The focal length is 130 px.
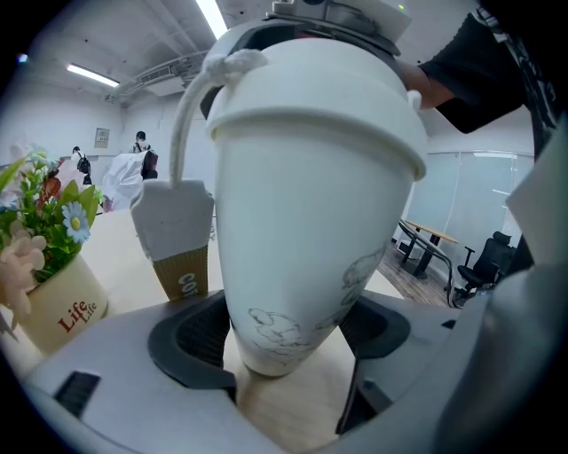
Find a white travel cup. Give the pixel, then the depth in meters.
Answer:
(311, 221), 0.058 meters

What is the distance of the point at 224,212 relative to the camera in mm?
73

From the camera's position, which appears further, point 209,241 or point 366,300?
point 209,241

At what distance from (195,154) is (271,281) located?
3.419m

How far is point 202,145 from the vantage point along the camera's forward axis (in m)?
2.378

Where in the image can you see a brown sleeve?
(184,274)

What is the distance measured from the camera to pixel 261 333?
9.4 centimetres

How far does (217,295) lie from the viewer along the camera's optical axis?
10.8 cm

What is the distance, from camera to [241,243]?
70 millimetres

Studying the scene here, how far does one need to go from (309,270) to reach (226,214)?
0.178ft

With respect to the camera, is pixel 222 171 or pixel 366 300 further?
pixel 366 300

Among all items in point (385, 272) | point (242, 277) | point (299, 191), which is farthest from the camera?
point (385, 272)

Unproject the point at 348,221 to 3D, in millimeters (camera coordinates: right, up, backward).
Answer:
(29, 2, -58)

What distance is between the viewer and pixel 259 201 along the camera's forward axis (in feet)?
0.197

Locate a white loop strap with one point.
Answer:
(180, 123)

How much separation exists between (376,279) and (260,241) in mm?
292

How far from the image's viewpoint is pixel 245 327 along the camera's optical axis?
3.84 inches

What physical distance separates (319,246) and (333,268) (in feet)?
0.052

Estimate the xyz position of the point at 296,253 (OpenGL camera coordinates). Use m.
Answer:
(0.006, -0.013, -0.064)

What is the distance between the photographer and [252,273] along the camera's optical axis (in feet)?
0.239
